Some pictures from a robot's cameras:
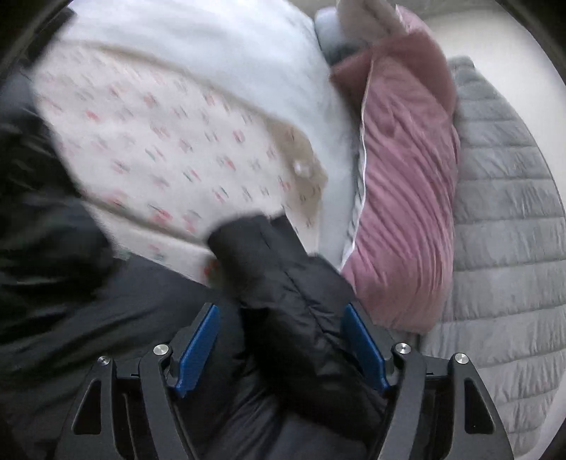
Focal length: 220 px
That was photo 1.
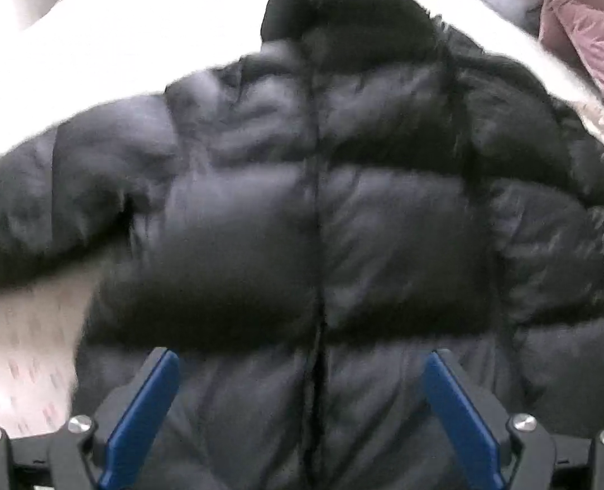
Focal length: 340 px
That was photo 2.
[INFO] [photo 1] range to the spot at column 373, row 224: 299 mm
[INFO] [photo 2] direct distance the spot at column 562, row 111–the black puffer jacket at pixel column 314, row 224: 379 mm
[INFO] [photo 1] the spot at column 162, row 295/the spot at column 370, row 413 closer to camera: the spot at column 370, row 413
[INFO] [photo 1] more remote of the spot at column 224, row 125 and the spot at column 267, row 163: the spot at column 267, row 163
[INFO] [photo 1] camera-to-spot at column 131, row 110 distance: 128 mm
